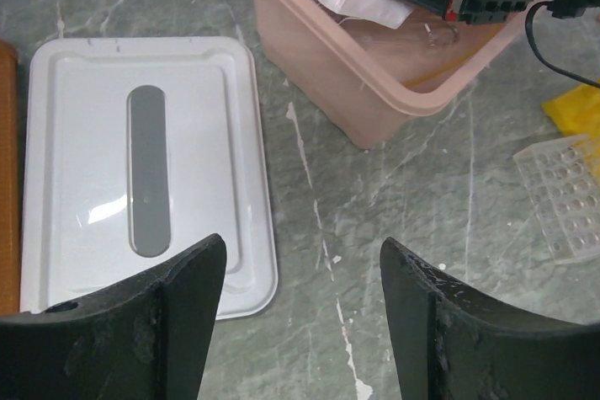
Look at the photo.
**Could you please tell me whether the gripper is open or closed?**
The gripper is open.

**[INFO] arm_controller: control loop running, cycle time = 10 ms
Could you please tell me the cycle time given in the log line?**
10 ms

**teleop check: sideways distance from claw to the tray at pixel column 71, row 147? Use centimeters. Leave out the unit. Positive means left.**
22.4

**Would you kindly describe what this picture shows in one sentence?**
Two dark gripper fingers are above a grey-green, marble-patterned surface with a white rectangular tray or lid, a pinkish plastic bin holding some items, a pale perforated rack and something yellow.

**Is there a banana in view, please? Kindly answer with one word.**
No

